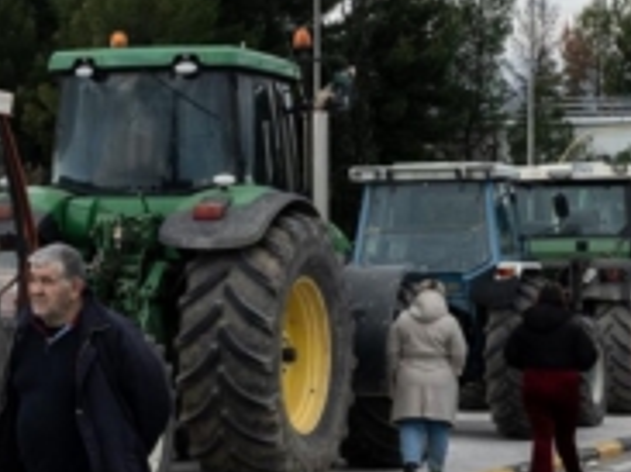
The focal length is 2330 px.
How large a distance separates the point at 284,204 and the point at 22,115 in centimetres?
3589

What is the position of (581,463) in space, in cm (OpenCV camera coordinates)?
(216, 187, 1947)

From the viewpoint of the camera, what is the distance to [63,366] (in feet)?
27.7

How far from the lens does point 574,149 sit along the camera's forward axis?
67.1 m

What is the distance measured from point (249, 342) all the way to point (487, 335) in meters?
8.13

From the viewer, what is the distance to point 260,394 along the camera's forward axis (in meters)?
15.5

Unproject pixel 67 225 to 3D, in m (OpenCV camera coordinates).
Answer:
(-1.72, -0.07, 16.13)

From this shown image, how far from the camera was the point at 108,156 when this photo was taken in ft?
55.2

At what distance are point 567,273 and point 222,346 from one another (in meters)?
11.5

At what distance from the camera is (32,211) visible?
15016 mm

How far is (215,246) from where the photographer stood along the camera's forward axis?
15.3 metres

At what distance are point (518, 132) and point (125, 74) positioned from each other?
50737mm

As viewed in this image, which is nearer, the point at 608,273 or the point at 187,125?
the point at 187,125

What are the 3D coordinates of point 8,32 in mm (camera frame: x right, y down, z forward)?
(-7851, -5224, 59325)

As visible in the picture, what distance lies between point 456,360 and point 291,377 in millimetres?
1363

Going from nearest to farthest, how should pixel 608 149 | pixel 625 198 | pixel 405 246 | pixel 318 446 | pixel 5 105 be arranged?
pixel 5 105 → pixel 318 446 → pixel 405 246 → pixel 625 198 → pixel 608 149

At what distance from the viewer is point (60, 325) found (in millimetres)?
8462

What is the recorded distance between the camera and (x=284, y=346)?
16.3m

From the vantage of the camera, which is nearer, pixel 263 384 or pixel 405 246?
pixel 263 384

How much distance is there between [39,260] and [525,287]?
14.8m

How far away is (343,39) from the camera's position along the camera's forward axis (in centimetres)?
5856

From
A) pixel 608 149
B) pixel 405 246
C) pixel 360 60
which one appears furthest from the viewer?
pixel 608 149
